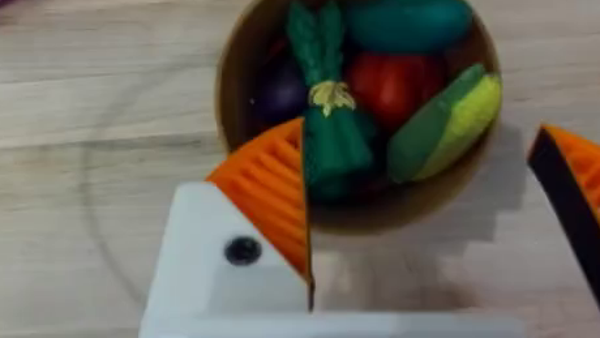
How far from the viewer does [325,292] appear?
0.338m

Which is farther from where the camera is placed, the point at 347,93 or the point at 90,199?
the point at 90,199

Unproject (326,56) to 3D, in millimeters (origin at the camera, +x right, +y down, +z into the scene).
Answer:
(16, -65, 272)

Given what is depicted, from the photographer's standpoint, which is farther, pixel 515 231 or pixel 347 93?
pixel 515 231

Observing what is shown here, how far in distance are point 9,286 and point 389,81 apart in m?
0.303

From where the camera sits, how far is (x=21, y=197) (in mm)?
349

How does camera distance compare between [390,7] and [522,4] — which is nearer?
[390,7]

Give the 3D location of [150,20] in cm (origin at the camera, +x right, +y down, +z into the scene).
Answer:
(-11.1, -11.0, 34.9)

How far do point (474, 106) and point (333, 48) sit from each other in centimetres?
8.7

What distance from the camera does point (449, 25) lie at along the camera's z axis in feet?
0.811

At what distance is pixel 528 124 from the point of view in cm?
33.3

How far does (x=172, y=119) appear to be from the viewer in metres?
0.346

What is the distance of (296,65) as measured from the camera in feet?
0.962

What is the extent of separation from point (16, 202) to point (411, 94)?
0.290 m

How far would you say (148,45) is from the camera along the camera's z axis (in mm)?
348

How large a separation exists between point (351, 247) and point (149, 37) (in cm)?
21.3

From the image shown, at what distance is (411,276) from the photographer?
0.335 metres

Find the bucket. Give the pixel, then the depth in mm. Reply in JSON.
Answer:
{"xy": [239, 54], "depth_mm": 273}
